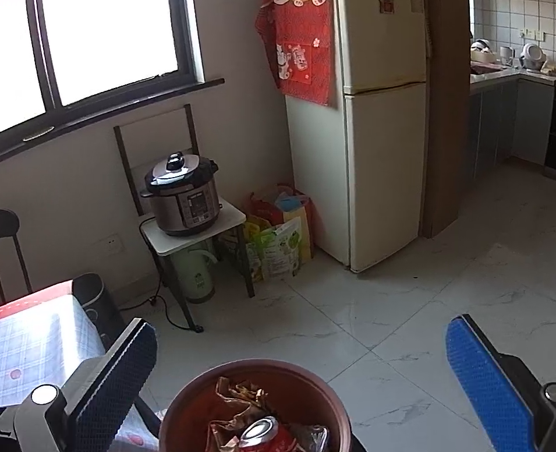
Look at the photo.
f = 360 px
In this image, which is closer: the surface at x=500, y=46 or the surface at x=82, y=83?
That would be the surface at x=82, y=83.
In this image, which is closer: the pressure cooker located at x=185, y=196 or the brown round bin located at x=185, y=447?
That would be the brown round bin.
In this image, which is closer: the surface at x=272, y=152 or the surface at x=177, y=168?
That would be the surface at x=177, y=168.
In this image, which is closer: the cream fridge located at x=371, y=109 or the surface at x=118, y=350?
That would be the surface at x=118, y=350.
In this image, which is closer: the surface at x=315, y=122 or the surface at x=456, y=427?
That would be the surface at x=456, y=427.
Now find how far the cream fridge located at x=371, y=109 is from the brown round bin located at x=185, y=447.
That's roughly 126 cm.
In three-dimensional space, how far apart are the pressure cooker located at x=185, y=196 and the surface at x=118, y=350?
About 122 cm, straight-line.
